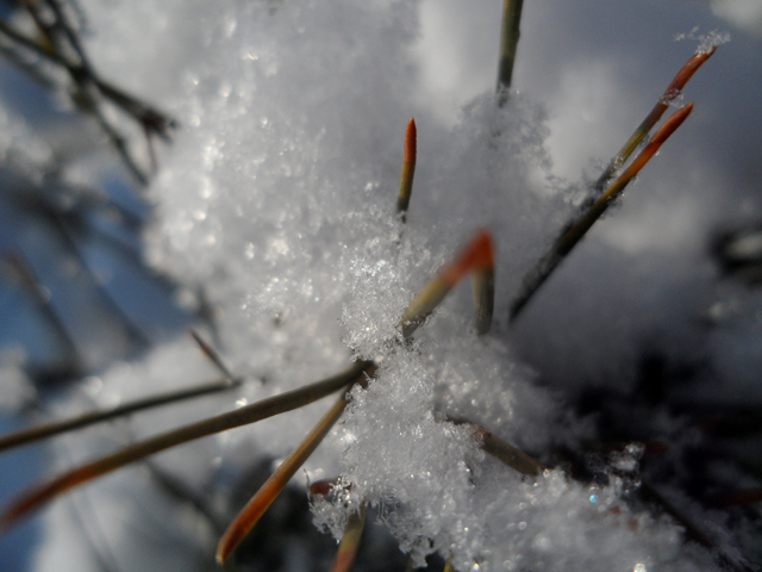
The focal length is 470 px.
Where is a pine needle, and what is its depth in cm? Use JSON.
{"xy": [593, 213], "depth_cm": 3.6}
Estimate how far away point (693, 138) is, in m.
0.05
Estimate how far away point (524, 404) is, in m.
0.04
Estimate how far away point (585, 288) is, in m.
0.05
